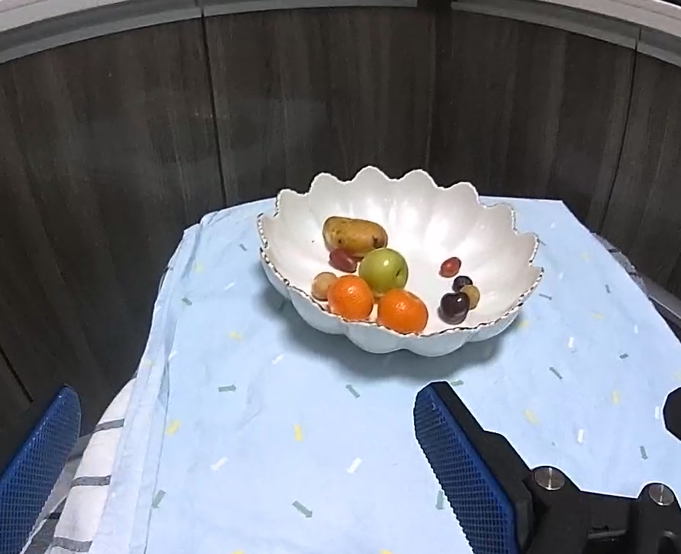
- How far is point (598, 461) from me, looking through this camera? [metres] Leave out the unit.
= 0.294
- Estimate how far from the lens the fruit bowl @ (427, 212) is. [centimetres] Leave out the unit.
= 53.0
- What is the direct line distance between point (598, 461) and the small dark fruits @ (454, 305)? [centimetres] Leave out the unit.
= 19.6
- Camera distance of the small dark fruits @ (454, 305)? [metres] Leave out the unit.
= 0.409
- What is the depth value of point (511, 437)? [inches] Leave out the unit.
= 12.6
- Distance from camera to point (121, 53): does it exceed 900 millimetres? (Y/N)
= N
